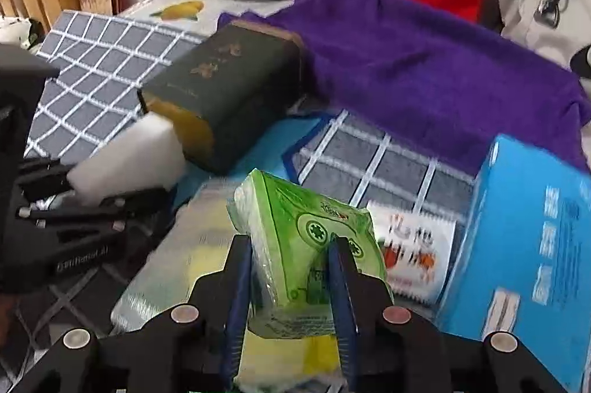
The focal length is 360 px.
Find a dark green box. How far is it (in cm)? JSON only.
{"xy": [239, 81], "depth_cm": 24.5}
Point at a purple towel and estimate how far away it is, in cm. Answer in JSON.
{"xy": [435, 79], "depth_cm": 34.0}
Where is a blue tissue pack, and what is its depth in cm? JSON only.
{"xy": [522, 275], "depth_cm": 14.4}
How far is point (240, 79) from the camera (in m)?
0.246
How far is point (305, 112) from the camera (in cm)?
31.0
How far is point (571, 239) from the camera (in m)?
0.153
